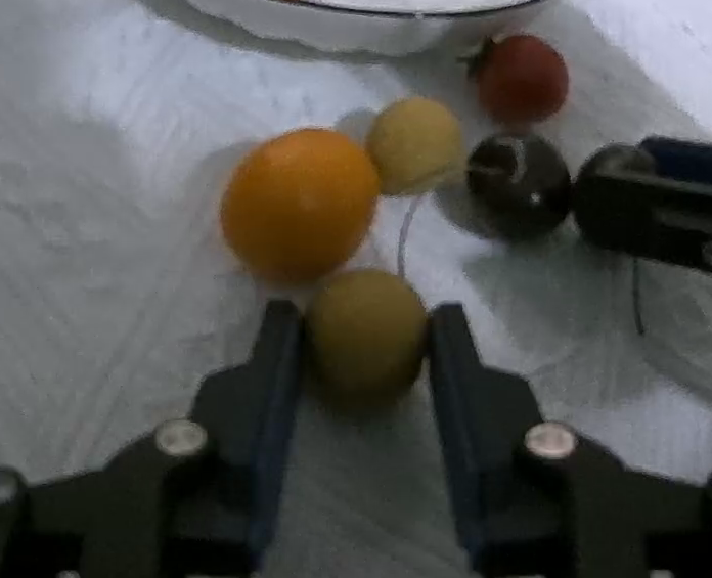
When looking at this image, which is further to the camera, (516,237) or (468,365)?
(516,237)

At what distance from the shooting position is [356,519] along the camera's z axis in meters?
0.119

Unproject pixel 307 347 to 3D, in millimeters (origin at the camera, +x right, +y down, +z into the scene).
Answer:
(-9, 12, 123)

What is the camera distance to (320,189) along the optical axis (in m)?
0.124

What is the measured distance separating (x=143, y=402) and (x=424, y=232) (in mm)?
78

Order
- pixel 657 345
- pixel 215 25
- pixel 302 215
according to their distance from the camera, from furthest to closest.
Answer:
pixel 215 25, pixel 657 345, pixel 302 215

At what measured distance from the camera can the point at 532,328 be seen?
0.146 metres

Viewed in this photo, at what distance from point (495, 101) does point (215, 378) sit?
0.116 m

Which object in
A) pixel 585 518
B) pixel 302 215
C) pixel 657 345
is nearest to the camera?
pixel 585 518

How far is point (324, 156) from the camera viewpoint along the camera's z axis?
12.6cm

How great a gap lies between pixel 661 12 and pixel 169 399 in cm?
24.5

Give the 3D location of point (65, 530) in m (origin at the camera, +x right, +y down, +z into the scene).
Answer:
(-0.035, 0.031, 0.068)

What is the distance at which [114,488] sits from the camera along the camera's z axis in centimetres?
7.3

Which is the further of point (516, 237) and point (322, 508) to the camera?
point (516, 237)

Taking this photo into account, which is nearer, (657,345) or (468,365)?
(468,365)

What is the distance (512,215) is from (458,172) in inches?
1.04

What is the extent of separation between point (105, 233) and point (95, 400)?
4.2 cm

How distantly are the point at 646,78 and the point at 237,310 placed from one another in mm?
168

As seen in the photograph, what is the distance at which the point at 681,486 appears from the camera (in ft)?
0.248

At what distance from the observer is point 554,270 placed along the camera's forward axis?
0.511 ft

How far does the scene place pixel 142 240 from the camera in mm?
142

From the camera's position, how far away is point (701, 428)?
138 mm

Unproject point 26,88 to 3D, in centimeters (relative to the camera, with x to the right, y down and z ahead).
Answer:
(-9.7, -5.4, 15.8)
